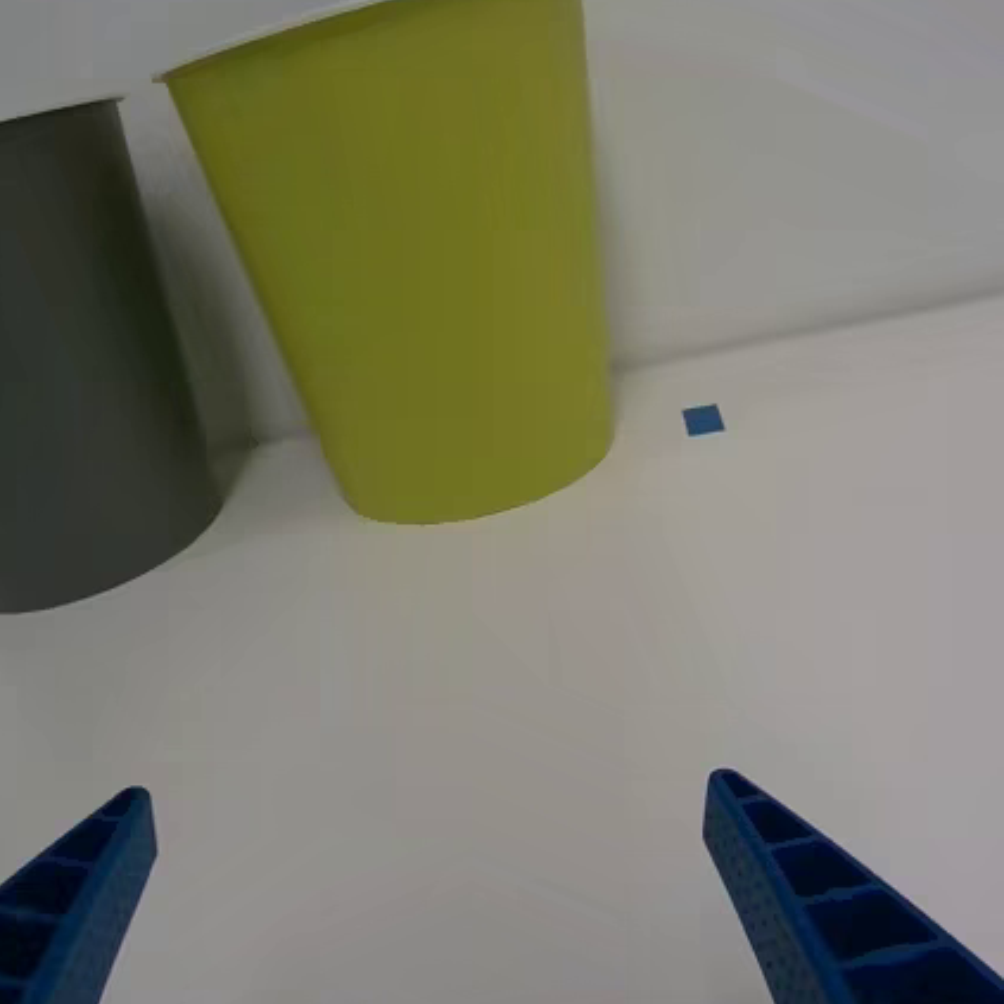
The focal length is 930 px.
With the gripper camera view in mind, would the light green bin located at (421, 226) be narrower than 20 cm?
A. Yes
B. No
A
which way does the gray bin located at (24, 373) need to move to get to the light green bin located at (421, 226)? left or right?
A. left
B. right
B
